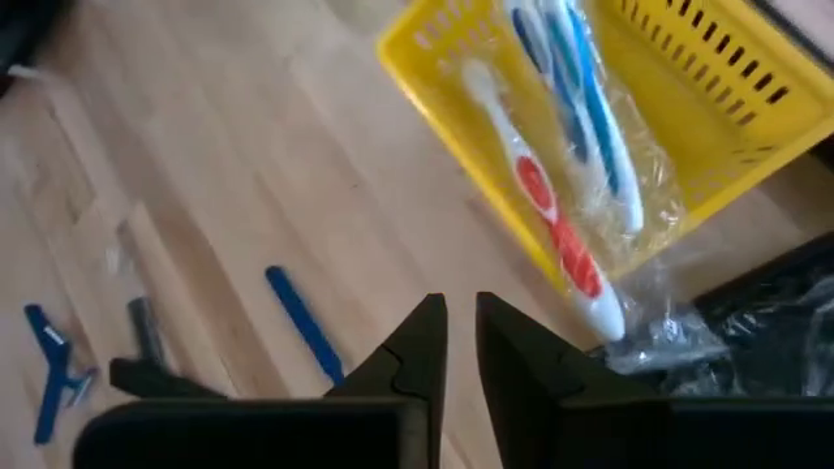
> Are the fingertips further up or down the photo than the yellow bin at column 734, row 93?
The fingertips are further down in the photo.
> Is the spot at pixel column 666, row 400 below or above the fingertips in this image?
In the image, the spot at pixel column 666, row 400 is below the fingertips.
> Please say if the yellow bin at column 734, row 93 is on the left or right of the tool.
The yellow bin at column 734, row 93? right.
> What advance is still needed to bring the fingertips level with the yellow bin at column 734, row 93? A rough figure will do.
Looks like 8 cm.
